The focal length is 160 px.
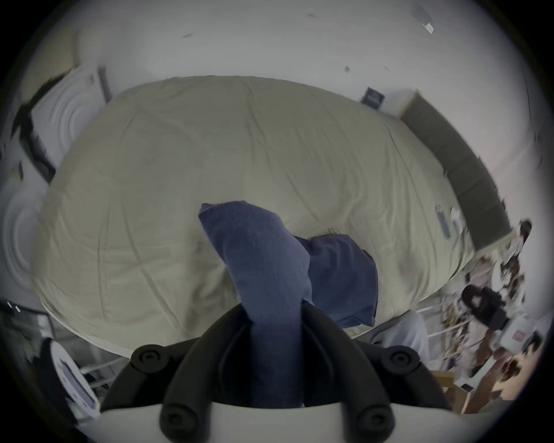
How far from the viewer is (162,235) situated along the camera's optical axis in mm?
249

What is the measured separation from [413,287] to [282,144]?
0.48m

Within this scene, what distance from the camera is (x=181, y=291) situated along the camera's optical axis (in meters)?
0.22

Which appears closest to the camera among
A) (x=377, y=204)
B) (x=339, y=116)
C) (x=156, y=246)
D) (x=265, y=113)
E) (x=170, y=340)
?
(x=170, y=340)

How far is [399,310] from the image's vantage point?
0.25m

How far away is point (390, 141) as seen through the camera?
517 mm

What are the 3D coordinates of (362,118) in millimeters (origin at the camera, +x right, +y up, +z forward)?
(372, 455, 561)

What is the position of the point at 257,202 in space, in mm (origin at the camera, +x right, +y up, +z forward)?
(-37, 37, 304)

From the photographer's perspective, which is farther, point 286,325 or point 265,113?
point 265,113

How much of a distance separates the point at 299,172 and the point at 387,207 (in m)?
0.24

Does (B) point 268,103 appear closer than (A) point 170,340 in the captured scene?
No

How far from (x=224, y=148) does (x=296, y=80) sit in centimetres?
74.7

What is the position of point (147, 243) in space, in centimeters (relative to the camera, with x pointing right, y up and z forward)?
(-23.7, -3.9, 23.7)

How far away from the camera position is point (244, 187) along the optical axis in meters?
0.31

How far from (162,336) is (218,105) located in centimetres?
64.1

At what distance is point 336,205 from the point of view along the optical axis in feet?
1.08

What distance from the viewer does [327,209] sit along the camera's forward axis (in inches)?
12.70

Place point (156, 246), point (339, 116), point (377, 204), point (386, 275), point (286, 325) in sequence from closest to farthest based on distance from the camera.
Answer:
point (286, 325)
point (156, 246)
point (386, 275)
point (377, 204)
point (339, 116)

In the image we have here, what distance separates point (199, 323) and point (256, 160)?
0.34 m

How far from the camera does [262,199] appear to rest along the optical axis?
30.8cm

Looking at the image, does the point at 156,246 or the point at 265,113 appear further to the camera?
the point at 265,113

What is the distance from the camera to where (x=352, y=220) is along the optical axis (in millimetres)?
322

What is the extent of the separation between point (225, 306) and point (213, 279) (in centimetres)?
4.6
